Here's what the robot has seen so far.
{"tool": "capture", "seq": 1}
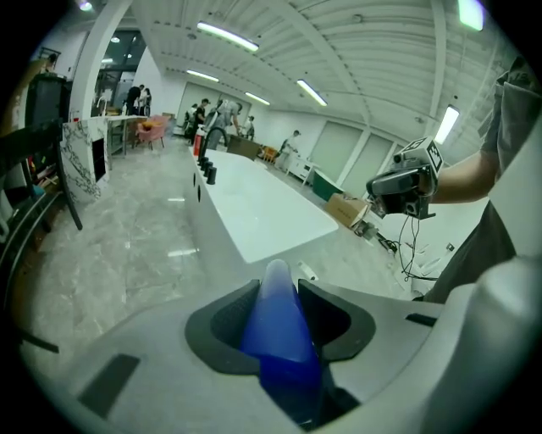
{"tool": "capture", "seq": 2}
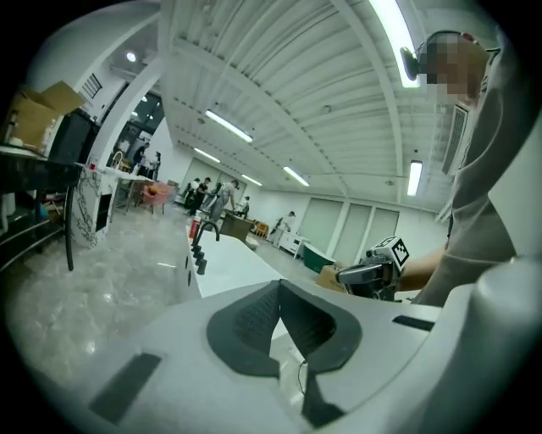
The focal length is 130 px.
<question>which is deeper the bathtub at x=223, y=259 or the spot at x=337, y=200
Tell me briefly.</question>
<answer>I think the spot at x=337, y=200.</answer>
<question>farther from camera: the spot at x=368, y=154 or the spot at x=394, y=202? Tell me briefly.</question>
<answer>the spot at x=394, y=202</answer>
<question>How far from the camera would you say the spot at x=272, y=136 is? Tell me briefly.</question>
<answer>The camera is 9.5 ft from the spot at x=272, y=136.</answer>
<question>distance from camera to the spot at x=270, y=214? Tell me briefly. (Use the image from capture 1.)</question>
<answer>Its depth is about 4.1 ft.</answer>
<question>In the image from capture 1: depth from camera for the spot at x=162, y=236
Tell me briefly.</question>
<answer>Close to 2.7 ft.</answer>
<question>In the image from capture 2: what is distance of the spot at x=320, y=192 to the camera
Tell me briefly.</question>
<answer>16.4 ft from the camera.</answer>
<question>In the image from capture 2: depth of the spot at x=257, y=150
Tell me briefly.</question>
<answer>I'd estimate 12.7 ft.</answer>
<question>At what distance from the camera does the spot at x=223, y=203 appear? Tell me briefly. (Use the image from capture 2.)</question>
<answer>9.5 ft or so.</answer>
